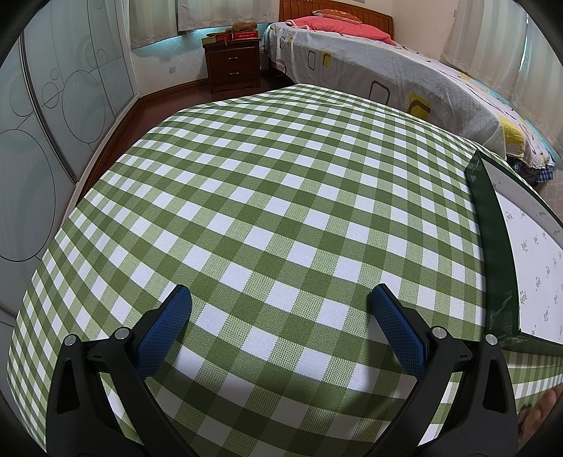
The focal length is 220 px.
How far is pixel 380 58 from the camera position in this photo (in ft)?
1.599

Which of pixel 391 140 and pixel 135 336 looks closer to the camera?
pixel 135 336

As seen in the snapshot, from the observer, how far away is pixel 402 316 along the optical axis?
7.7cm

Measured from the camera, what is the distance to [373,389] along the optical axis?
80 mm

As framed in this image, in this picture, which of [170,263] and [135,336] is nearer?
[135,336]

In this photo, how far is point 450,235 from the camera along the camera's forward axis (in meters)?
0.136

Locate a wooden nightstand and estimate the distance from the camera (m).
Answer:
[233, 63], 1.376 m

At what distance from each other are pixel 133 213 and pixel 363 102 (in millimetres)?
395

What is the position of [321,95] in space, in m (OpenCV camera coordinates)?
(0.071, -0.234, 0.334)

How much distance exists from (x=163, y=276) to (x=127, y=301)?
3.1 centimetres

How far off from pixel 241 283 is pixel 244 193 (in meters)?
0.069

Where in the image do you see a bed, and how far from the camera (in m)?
(387,71), 0.482 m

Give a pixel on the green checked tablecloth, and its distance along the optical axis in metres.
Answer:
(281,197), 0.155 metres

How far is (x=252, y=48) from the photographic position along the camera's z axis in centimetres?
130.0

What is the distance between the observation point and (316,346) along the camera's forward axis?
0.096 meters

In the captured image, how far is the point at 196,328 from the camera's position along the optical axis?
10.0 cm

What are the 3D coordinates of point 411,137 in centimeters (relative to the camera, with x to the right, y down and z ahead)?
(15.8, -10.7, 21.3)

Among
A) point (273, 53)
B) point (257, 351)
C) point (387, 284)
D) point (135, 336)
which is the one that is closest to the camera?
point (135, 336)

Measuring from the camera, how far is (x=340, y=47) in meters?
0.651

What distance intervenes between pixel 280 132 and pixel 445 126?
17.95 inches
